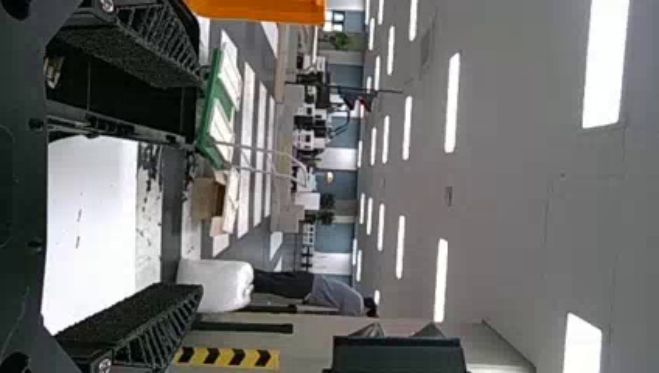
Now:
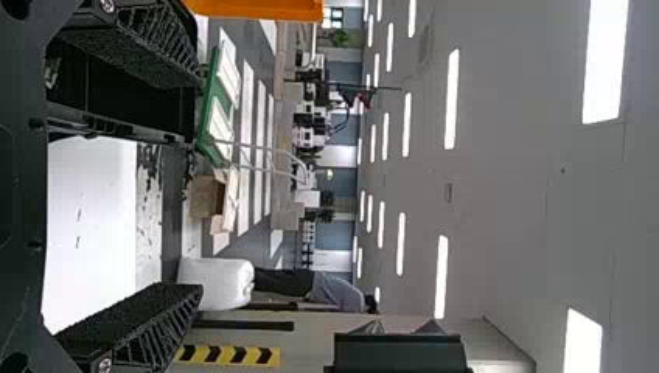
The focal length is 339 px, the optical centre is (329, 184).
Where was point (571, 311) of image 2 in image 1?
[570, 316]
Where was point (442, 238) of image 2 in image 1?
[441, 241]
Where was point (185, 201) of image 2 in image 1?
[185, 202]
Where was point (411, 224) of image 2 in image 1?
[411, 227]
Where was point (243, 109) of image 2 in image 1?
[244, 111]
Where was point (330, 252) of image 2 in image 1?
[330, 255]
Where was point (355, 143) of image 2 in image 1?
[355, 146]
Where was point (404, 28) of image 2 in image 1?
[405, 32]
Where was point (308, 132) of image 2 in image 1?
[309, 135]
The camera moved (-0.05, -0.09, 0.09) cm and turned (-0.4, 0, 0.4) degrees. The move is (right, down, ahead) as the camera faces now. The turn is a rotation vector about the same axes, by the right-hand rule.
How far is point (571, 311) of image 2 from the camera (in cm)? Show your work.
Same point in image 1: (570, 316)
Lens distortion: small
Without the rotation = (570, 316) rotated by (0.4, 0, -0.4) degrees = (570, 312)
Disparity in x = 570 - 571 = -1 px, too small to triangulate
Estimated depth ~ 215.9 cm
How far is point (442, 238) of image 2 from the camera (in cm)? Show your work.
Same point in image 1: (441, 241)
Lens distortion: small
Without the rotation = (441, 241) rotated by (0.4, 0, -0.4) degrees = (441, 238)
Disparity in x = 441 - 442 = -1 px, too small to triangulate
Estimated depth ~ 457.5 cm
